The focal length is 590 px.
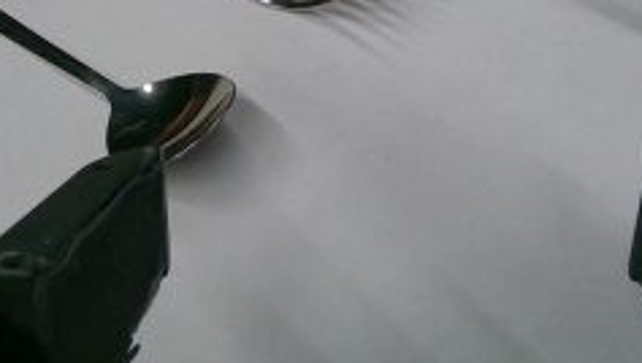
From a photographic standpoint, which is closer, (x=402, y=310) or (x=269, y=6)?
(x=402, y=310)

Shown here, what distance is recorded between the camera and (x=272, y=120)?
0.170 metres

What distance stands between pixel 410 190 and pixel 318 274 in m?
0.032

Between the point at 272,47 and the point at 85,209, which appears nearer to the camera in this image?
the point at 85,209

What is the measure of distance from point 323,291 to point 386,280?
1.5 cm

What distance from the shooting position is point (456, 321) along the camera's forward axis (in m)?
0.132

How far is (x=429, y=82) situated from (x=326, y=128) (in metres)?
0.034

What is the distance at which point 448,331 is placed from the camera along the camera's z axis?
13.1 cm

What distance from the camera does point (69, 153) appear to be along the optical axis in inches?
6.80

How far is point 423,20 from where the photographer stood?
0.609 feet

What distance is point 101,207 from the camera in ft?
0.248

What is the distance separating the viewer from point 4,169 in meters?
0.172

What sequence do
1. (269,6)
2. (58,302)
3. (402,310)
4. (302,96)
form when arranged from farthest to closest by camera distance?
(269,6), (302,96), (402,310), (58,302)

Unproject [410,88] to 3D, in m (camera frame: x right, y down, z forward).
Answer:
(0.026, -0.028, 0.171)

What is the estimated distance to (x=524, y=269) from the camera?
137 mm

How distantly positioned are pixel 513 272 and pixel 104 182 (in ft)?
0.311

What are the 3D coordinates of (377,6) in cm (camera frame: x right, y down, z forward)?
(1.9, -5.8, 19.1)
